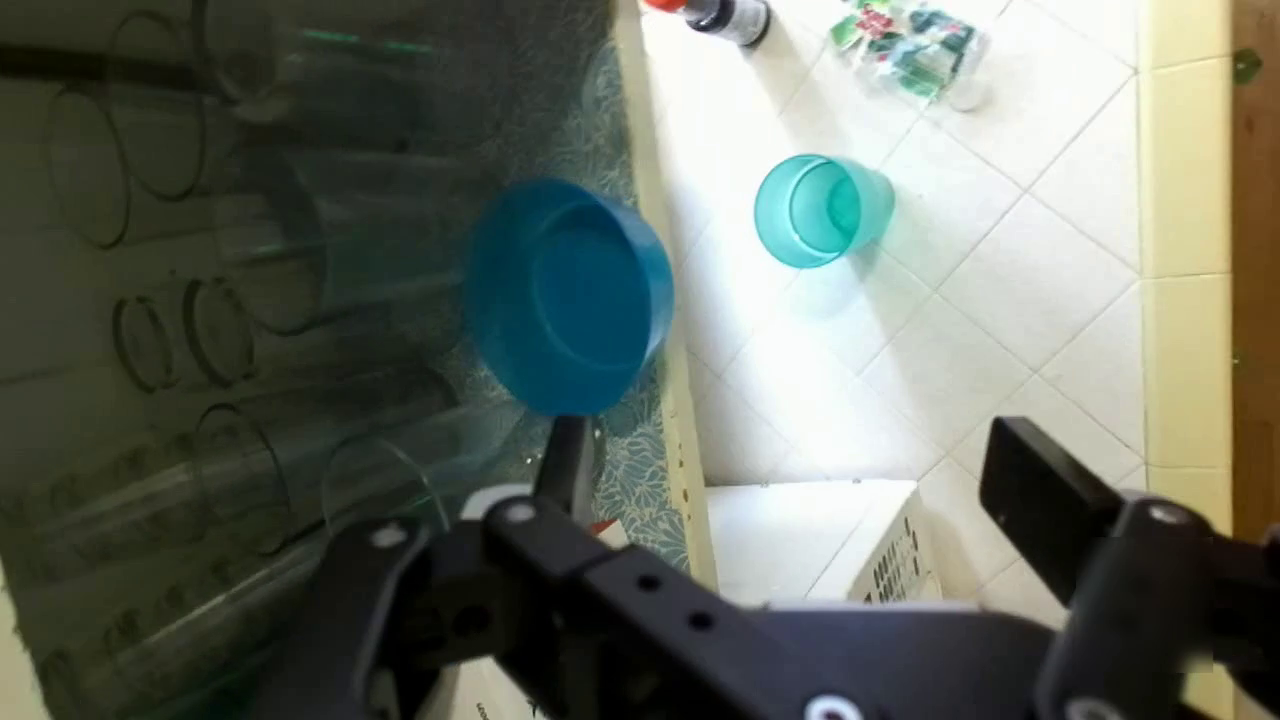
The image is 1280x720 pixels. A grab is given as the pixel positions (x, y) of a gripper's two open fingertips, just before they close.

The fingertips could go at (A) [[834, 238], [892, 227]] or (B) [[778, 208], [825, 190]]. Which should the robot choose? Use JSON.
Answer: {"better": "A", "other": "misses"}

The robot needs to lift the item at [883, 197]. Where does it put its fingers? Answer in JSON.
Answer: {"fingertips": [[832, 214], [900, 195]]}

